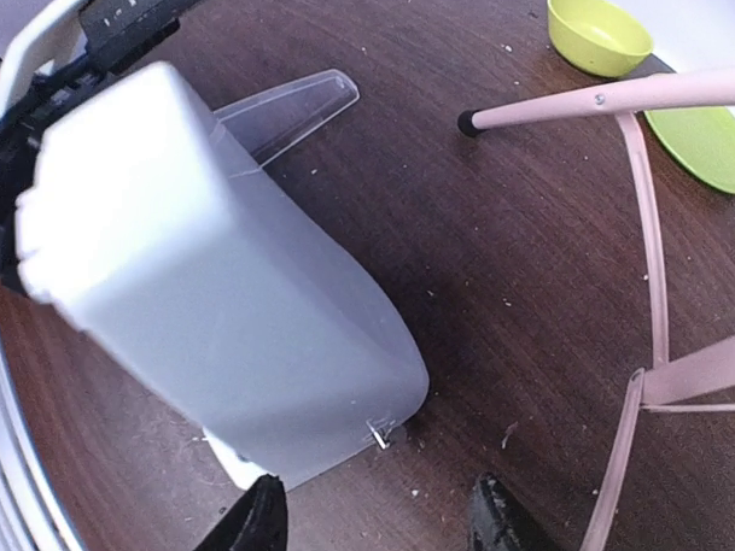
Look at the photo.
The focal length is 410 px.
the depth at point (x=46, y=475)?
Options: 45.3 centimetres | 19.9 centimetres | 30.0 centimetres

19.9 centimetres

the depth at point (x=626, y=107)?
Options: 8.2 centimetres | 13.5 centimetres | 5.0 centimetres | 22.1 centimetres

13.5 centimetres

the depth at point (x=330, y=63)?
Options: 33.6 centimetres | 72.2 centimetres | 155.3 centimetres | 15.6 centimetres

33.6 centimetres

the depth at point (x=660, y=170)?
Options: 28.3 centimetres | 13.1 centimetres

28.3 centimetres

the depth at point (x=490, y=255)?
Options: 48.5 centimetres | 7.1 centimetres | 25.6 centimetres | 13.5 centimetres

25.6 centimetres

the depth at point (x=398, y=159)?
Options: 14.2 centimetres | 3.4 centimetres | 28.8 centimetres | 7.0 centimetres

28.8 centimetres

